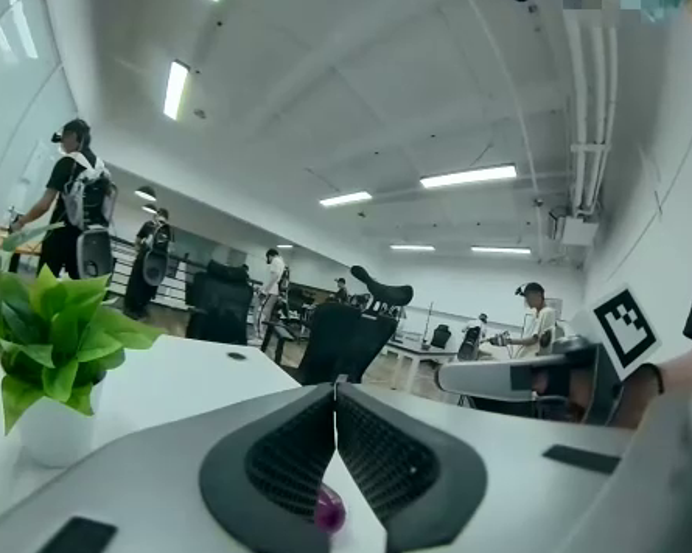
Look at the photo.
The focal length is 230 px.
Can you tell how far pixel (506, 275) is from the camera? Approximately 5227mm.
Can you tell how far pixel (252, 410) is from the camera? Approximately 78mm.
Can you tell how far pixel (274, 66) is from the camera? Approximately 2399mm.
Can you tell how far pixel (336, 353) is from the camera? Approximately 1234mm.
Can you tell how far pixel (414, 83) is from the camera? Approximately 2334mm.
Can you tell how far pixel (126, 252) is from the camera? Approximately 2953mm.
